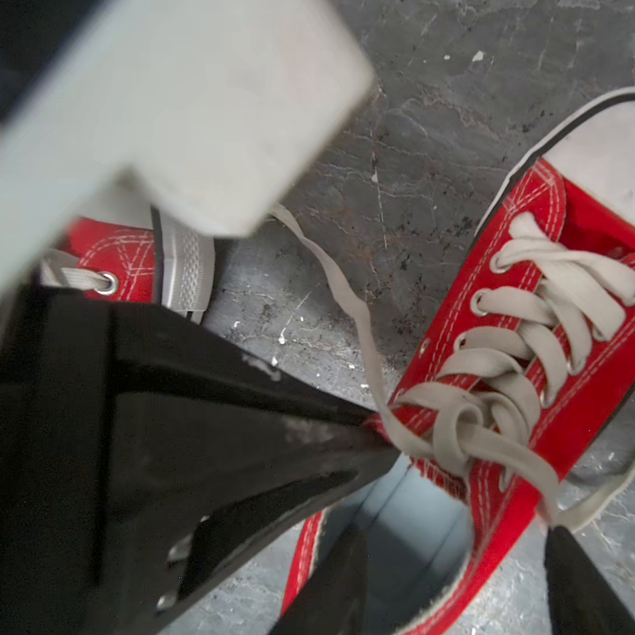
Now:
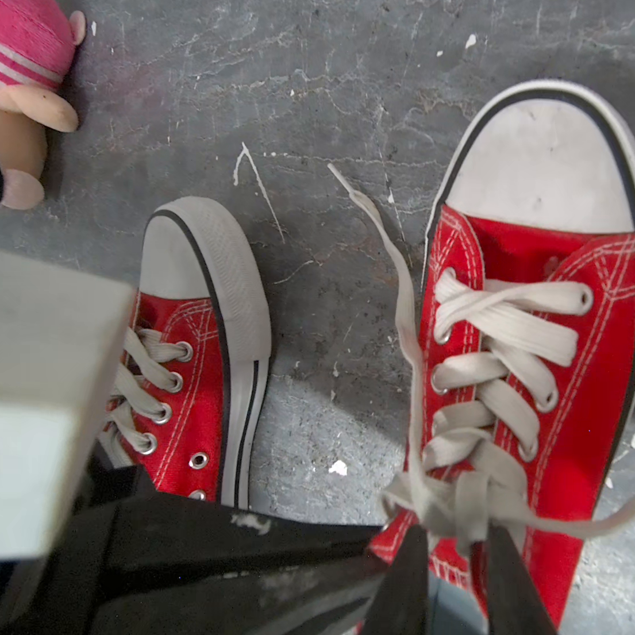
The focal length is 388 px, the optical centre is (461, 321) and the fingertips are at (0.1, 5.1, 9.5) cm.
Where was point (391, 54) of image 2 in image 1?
[398, 41]
